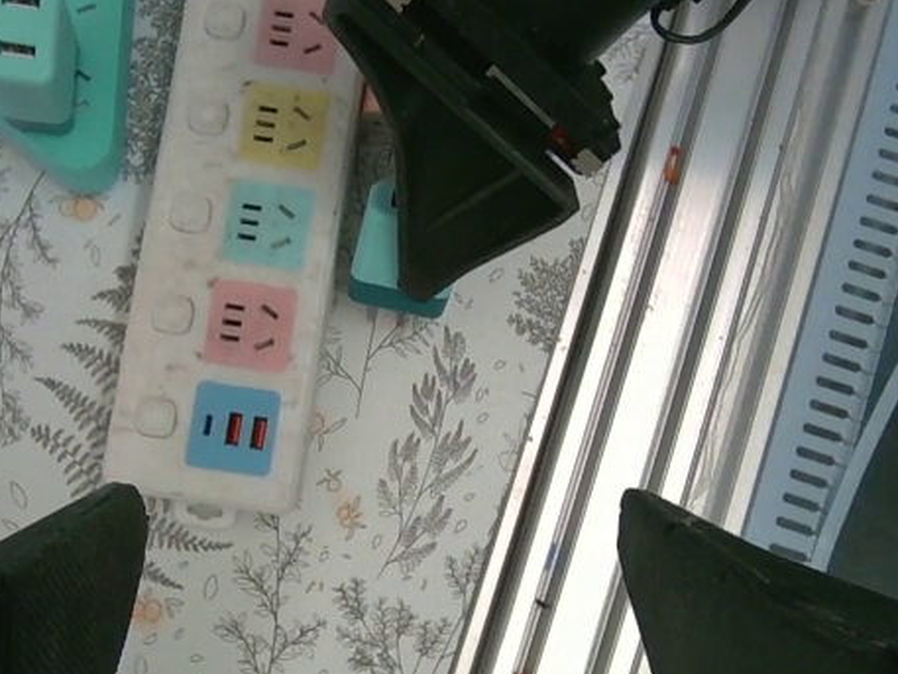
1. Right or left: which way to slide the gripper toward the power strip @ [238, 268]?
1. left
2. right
1.
